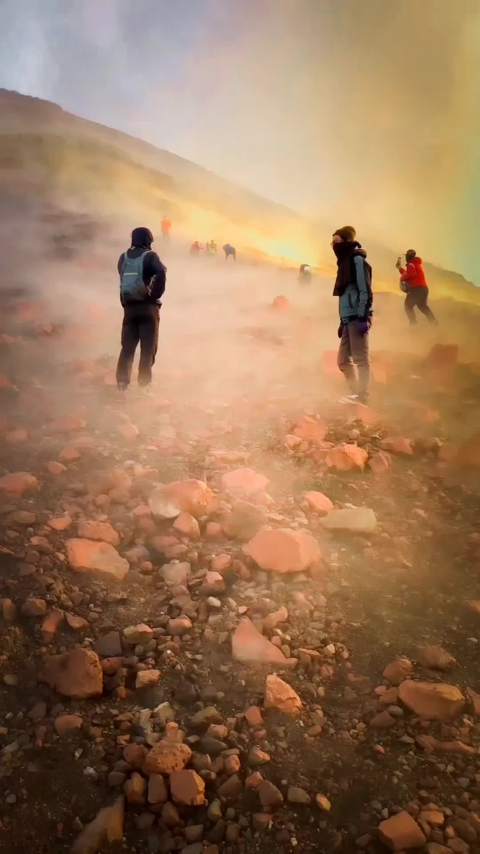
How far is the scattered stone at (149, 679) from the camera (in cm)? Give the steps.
Endpoints: (135, 679), (160, 679)
True size ~ 10.2 cm
Size in pixels = 160 - 135 = 25 px
Focal length ~ 500 px
Distance from the camera = focal length * true size / size in pixels = 500 * 10.2 / 25 = 204.0 cm
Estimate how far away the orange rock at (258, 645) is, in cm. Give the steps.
Endpoints: (240, 621), (284, 664)
True size ~ 28.0 cm
Size in pixels = sqrt((284 - 240)**2 + (664 - 621)**2) = 62 px
Distance from the camera = focal length * true size / size in pixels = 500 * 28.0 / 62 = 225.8 cm
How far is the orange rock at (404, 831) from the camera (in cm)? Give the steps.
Endpoints: (381, 842), (418, 824)
True size ~ 12.6 cm
Size in pixels = sqrt((418 - 381)**2 + (842 - 824)**2) = 41 px
Distance from the camera = focal length * true size / size in pixels = 500 * 12.6 / 41 = 153.7 cm
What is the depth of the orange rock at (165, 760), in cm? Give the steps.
Endpoints: (145, 757), (190, 757)
True size ~ 15.7 cm
Size in pixels = 190 - 145 = 45 px
Distance from the camera = focal length * true size / size in pixels = 500 * 15.7 / 45 = 174.4 cm
